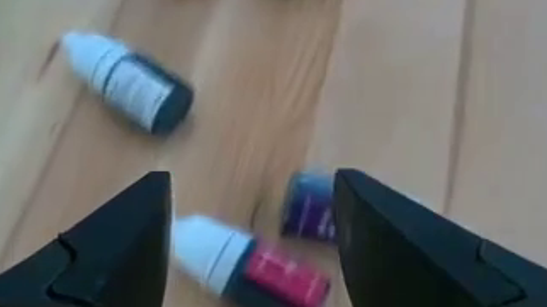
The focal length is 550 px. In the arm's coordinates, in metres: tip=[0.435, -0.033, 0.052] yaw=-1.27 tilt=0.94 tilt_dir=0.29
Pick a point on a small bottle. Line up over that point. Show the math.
Small bottle: at (248, 273)
Going straight down, the gripper lands at: (243, 259)
Offset right in the image ≈ 0.002 m
Offset up in the image ≈ -0.004 m
Image right, in the arm's axes = (cos(yaw), sin(yaw)) = (cos(-1.27), sin(-1.27)) = (0.296, -0.955)
Image up, in the arm's axes = (-sin(yaw), cos(yaw)) = (0.955, 0.296)
Move = offset right × image right + offset up × image up = 0.002 × (0.296, -0.955) + (-0.004) × (0.955, 0.296) = (-0.003, -0.003) m
Goal = tip + move = (0.435, -0.033) + (-0.003, -0.003) = (0.432, -0.036) m
Distance to move = √((-0.003)² + (-0.003)²) = 0.004 m
Lined up already (within 0.02 m)? 0.004 < 0.02, so yes
